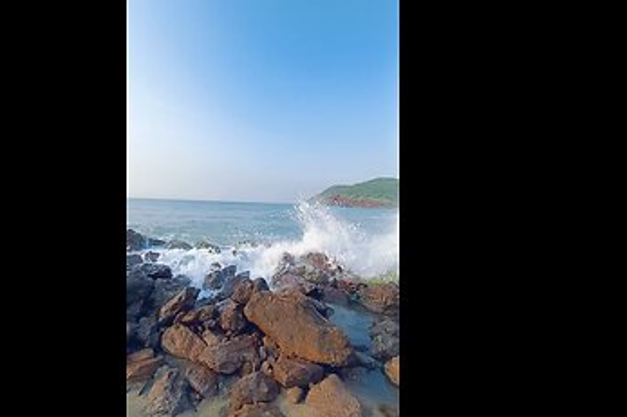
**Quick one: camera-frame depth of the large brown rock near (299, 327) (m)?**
3.78 meters

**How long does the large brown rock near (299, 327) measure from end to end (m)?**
1.00 meters

